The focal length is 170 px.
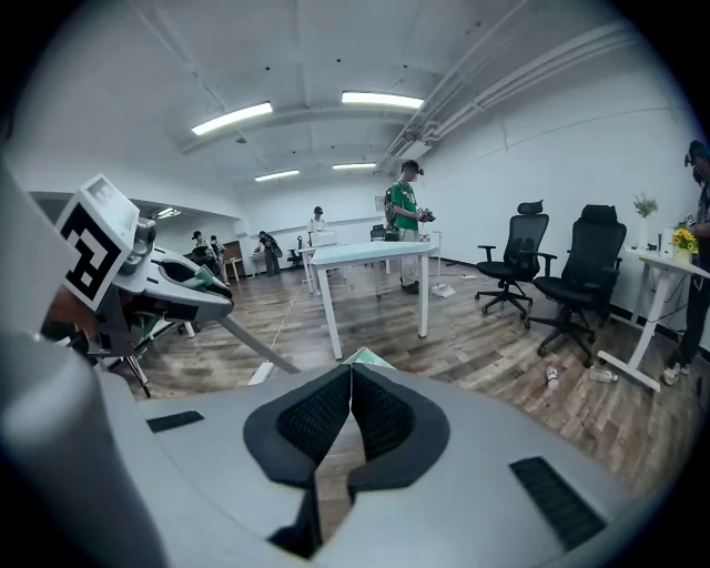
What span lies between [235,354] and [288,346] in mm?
524

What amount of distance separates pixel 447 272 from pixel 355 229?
3.625 m

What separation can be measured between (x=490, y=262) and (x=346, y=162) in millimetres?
4699

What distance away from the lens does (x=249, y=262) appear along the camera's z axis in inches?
203.01

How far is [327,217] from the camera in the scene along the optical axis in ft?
17.521

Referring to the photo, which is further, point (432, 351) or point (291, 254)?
point (291, 254)

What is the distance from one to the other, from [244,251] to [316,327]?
4.940m

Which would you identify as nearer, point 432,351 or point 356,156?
point 432,351

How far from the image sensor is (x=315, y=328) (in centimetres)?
163.5

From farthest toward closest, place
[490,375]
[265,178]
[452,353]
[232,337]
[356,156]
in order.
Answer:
[356,156] > [265,178] > [232,337] > [452,353] > [490,375]

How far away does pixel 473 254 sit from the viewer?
2952 millimetres

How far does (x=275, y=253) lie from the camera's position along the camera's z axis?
15.824 feet

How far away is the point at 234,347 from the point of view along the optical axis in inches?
54.08

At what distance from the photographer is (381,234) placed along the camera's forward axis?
437.5 centimetres

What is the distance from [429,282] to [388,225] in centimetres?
114.8

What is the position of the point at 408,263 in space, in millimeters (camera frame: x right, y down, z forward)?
(733, -248, 2136)

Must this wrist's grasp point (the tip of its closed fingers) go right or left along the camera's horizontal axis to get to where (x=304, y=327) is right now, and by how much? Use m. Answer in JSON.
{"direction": "left", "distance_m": 0.504}

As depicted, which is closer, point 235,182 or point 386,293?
point 386,293

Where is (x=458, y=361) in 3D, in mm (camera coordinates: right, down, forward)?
(700, 525, 941)

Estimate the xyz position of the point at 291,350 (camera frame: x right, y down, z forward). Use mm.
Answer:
(-532, 582, 1324)

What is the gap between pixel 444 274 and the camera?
9.252ft

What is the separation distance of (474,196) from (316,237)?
306.8 cm

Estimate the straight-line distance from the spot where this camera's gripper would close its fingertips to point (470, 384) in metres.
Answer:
1.075

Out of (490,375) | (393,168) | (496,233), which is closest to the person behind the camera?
(490,375)

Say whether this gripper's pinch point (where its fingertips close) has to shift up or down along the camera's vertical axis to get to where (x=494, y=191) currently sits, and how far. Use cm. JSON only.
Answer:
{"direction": "up", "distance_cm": 159.6}

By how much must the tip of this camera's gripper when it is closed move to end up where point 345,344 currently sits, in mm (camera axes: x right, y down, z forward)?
(-58, 465, 1229)

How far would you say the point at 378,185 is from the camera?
5.340 metres
